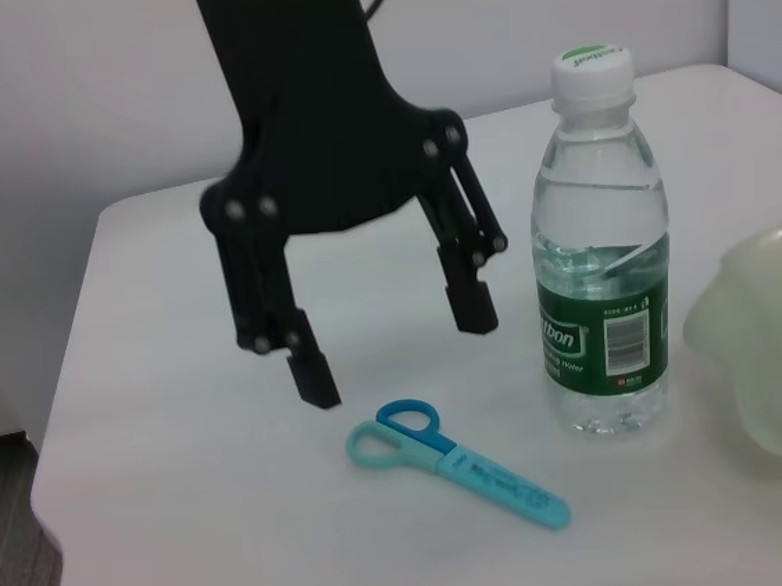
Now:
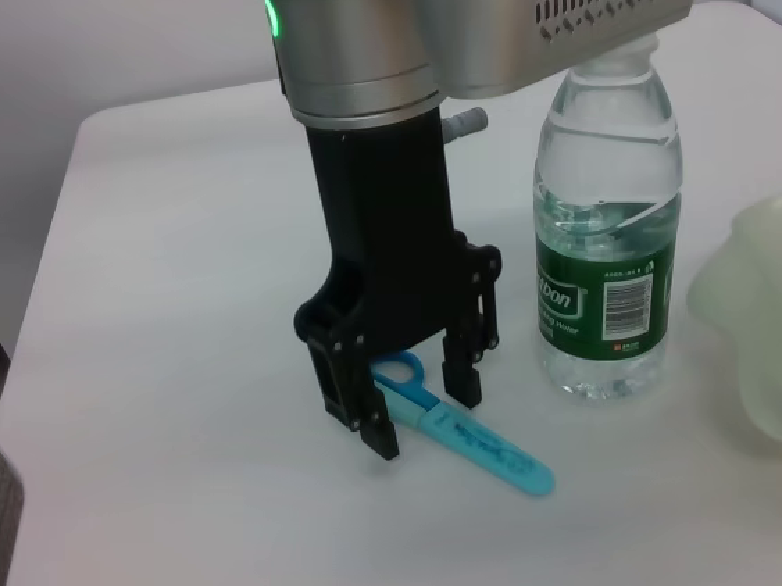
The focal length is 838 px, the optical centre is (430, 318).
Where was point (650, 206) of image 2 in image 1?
[640, 246]
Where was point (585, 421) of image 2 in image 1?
[597, 456]
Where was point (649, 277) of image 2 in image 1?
[645, 312]
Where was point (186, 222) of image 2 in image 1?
[205, 297]
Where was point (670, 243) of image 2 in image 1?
[662, 280]
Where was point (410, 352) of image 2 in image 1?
[424, 401]
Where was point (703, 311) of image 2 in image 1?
[699, 343]
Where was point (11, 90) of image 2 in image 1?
[33, 186]
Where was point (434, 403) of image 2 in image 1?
[450, 447]
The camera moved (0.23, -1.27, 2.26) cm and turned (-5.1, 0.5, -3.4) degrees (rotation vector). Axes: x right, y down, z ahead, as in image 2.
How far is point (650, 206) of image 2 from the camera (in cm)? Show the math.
Same point in image 1: (640, 246)
Lens distortion: small
With the camera's turn undone = (640, 246) rotated by (5.1, -0.5, 3.4) degrees = (641, 183)
Shift in y = 183 - 206 = -23 px
Pixels from centre = 183 - 318 = -135 px
Depth = (focal length · move down - pixels from centre · move ahead) / shift = (838 · (-1.27) - (-135) · 2.26) / (-23) = (-1064.26 - (-305.1)) / (-23) = -759.16 / (-23) = 33.0 cm
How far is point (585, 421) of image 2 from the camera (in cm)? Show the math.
Same point in image 1: (597, 456)
Lens distortion: small
With the camera's turn undone = (597, 456) rotated by (5.1, -0.5, 3.4) degrees = (581, 389)
Shift in y = 389 - 421 = -32 px
Pixels from centre = 389 - 318 = 71 px
Depth = (focal length · move down - pixels from centre · move ahead) / shift = (838 · (-1.27) - 71 · 2.26) / (-32) = (-1064.26 - 160.46) / (-32) = -1224.72 / (-32) = 38.3 cm
